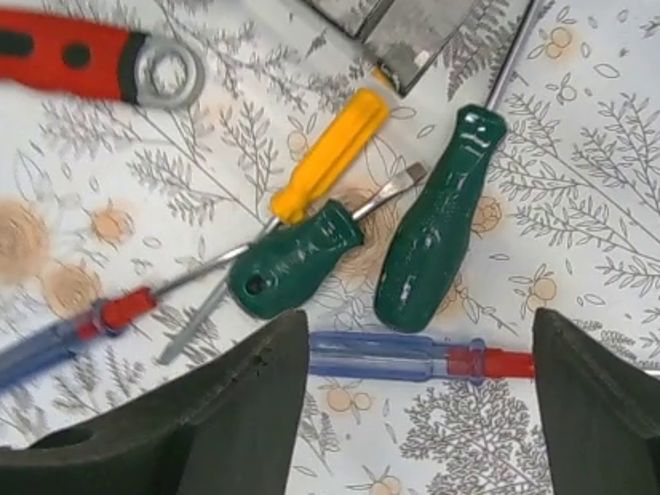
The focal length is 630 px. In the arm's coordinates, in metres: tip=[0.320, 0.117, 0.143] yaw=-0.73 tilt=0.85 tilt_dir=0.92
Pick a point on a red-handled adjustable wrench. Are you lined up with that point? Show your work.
Red-handled adjustable wrench: at (58, 53)
Going straight down, the gripper lands at: (447, 284)
Gap right in the image ≈ -0.174 m
Gap up in the image ≈ 0.100 m
Image right, in the arm's axes = (cos(yaw), sin(yaw)) = (cos(-0.73), sin(-0.73)) = (0.745, -0.667)
Image up, in the arm's axes = (-sin(yaw), cos(yaw)) = (0.667, 0.745)
Move = gap right × image right + gap up × image up = -0.174 × (0.745, -0.667) + 0.100 × (0.667, 0.745) = (-0.063, 0.191) m
Goal = tip + move = (0.320, 0.117) + (-0.063, 0.191) = (0.257, 0.308) m
Distance to move = √((-0.063)² + 0.191²) = 0.201 m
Lined up (within 0.02 m)? 0.201 ≥ 0.02, so no
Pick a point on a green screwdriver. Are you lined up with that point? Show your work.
Green screwdriver: at (427, 253)
Going straight down, the gripper lands at: (447, 284)
Gap right in the image ≈ -0.007 m
Gap up in the image ≈ 0.012 m
Image right, in the arm's axes = (cos(yaw), sin(yaw)) = (cos(-0.73), sin(-0.73)) = (0.745, -0.667)
Image up, in the arm's axes = (-sin(yaw), cos(yaw)) = (0.667, 0.745)
Move = gap right × image right + gap up × image up = -0.007 × (0.745, -0.667) + 0.012 × (0.667, 0.745) = (0.003, 0.014) m
Goal = tip + move = (0.320, 0.117) + (0.003, 0.014) = (0.323, 0.131) m
Distance to move = √(0.003² + 0.014²) = 0.014 m
Lined up (within 0.02 m)? 0.014 < 0.02, so yes
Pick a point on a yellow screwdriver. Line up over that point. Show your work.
Yellow screwdriver: at (349, 133)
Going straight down, the gripper lands at: (447, 284)
Gap right in the image ≈ -0.041 m
Gap up in the image ≈ 0.062 m
Image right, in the arm's axes = (cos(yaw), sin(yaw)) = (cos(-0.73), sin(-0.73)) = (0.745, -0.667)
Image up, in the arm's axes = (-sin(yaw), cos(yaw)) = (0.667, 0.745)
Move = gap right × image right + gap up × image up = -0.041 × (0.745, -0.667) + 0.062 × (0.667, 0.745) = (0.011, 0.074) m
Goal = tip + move = (0.320, 0.117) + (0.011, 0.074) = (0.331, 0.191) m
Distance to move = √(0.011² + 0.074²) = 0.075 m
Lined up before moving (within 0.02 m)? 0.075 ≥ 0.02, so no
